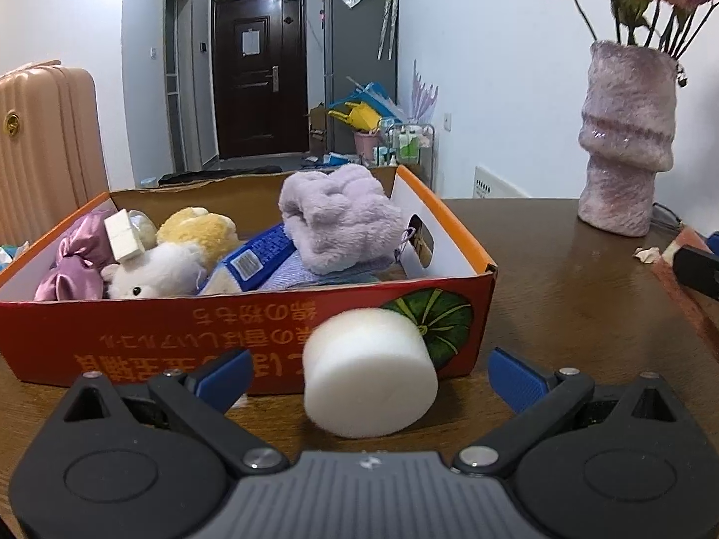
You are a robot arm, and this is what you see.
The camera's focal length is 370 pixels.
Working up from the photo's lower edge, would the pink vase be met later than the yellow plush seen at column 212, row 233?
A. no B. yes
-> B. yes
Were the photo printed and hung upside down on a wall, which of the white round sponge or the pink vase would be seen nearer the floor?
A. the pink vase B. the white round sponge
-> A. the pink vase
If the image were wrongly displayed as its mirror image, which way would one look from the white round sponge to find the white plush seen at column 168, row 270, right or left?
A. right B. left
-> A. right
If the camera moved only as far as the white round sponge is away, would it still fall short of the white plush seen at column 168, row 270?
A. no B. yes
-> B. yes
If the white round sponge tows the white plush seen at column 168, row 270 behind it, which way is the pair heading in the image, right or left?
A. left B. right
-> B. right
For an observer opposite the camera and looking at it, does the pink vase appear to the left of the yellow plush seen at column 212, row 233?
A. yes B. no
-> A. yes
